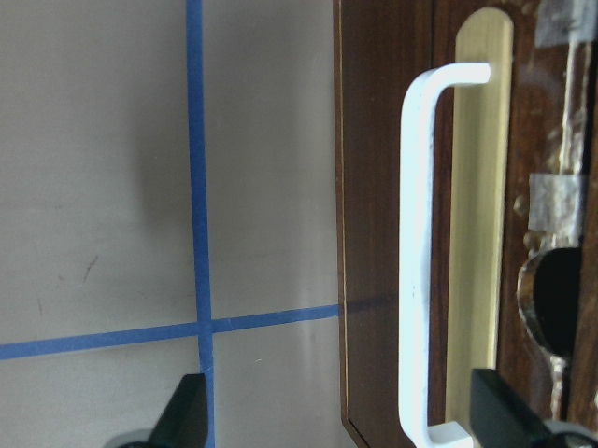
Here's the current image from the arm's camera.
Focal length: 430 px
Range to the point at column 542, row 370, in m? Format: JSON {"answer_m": 0.160}
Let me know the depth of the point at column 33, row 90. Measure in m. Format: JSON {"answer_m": 0.256}
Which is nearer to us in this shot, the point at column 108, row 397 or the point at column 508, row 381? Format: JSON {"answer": "point at column 508, row 381"}
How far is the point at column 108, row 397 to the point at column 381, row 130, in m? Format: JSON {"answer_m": 0.255}
